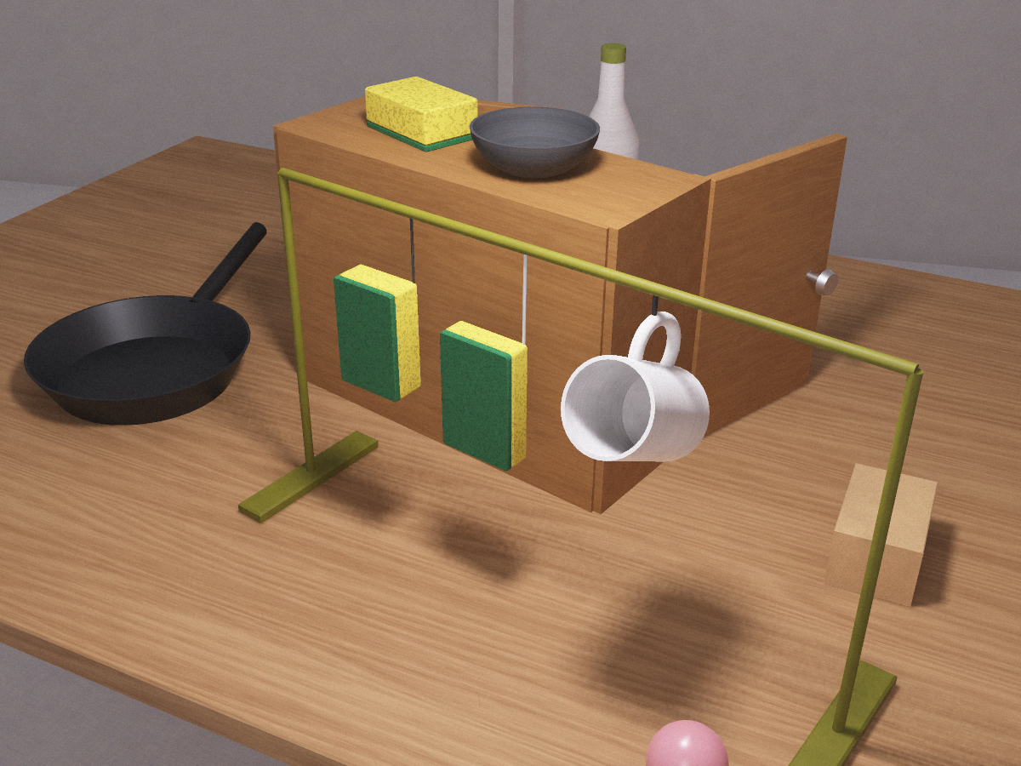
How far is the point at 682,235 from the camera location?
3.395 feet

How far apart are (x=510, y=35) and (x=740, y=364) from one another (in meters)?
1.527

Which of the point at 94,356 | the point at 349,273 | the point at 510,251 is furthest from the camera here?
the point at 94,356

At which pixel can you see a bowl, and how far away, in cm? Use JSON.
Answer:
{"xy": [534, 134], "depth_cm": 109.3}

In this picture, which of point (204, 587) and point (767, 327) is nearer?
point (767, 327)

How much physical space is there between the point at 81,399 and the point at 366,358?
386 mm

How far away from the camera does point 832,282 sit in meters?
1.188

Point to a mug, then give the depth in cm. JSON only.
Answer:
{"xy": [623, 403], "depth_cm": 87.3}

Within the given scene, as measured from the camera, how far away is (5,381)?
1286mm

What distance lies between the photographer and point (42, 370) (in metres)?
1.258

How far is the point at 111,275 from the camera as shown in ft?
5.001

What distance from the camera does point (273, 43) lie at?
11.295 feet

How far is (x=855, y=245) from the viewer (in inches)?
133.50

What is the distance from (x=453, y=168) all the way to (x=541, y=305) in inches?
6.17

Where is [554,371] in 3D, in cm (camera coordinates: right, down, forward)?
(4.0, -1.0, 104.5)

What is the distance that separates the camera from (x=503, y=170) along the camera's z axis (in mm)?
1032

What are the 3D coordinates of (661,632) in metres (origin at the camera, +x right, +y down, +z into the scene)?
(0.124, 0.205, 0.950)

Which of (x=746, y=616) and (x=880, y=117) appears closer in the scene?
(x=746, y=616)

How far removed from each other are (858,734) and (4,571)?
720mm
